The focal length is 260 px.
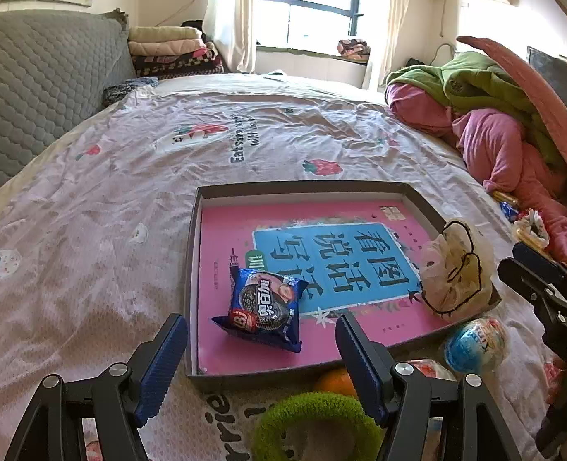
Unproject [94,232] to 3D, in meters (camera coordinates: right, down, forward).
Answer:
(-0.220, -0.002, 0.241)

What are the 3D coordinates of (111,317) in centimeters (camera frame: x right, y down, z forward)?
(-14.5, 7.2, 17.2)

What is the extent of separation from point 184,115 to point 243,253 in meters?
0.50

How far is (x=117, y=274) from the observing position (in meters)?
0.20

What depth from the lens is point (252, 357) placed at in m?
0.17

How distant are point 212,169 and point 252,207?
12.2cm

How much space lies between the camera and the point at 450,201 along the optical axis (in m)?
0.41

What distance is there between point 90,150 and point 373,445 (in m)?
0.63

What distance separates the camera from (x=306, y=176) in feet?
1.31

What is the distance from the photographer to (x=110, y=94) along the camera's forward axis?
855 millimetres

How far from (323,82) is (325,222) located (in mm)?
1406

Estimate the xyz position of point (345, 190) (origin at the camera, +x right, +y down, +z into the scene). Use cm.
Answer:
(8.6, -5.6, 34.3)

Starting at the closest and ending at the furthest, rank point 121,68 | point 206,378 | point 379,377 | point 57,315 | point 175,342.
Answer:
point 379,377 < point 175,342 < point 206,378 < point 57,315 < point 121,68

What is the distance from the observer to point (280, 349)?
0.585 ft

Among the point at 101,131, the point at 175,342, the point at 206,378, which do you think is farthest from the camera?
the point at 101,131

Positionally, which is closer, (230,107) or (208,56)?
(230,107)

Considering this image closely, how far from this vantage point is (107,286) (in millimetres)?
192

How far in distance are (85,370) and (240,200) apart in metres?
0.26

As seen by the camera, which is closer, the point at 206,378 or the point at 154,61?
the point at 206,378

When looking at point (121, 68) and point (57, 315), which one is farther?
point (121, 68)

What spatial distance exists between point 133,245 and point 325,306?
8.03 inches

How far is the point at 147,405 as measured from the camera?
0.187ft

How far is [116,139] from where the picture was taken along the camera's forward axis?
442mm
